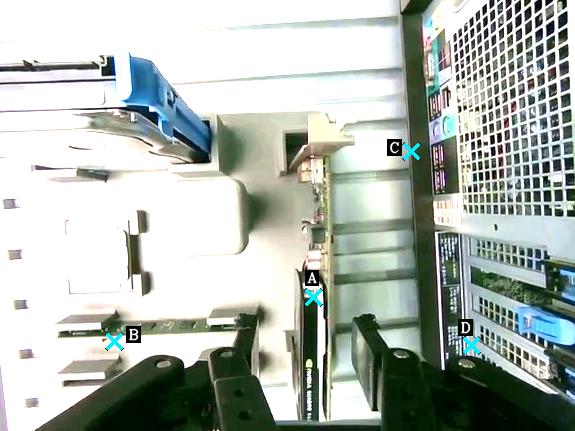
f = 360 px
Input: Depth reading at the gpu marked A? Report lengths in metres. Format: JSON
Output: {"value_m": 0.188}
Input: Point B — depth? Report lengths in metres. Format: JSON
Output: {"value_m": 0.274}
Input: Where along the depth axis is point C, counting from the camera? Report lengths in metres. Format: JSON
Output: {"value_m": 0.261}
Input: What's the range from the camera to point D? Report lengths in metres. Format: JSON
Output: {"value_m": 0.261}
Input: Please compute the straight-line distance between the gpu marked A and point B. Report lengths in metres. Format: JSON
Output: {"value_m": 0.180}
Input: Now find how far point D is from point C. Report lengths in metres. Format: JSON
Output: {"value_m": 0.152}
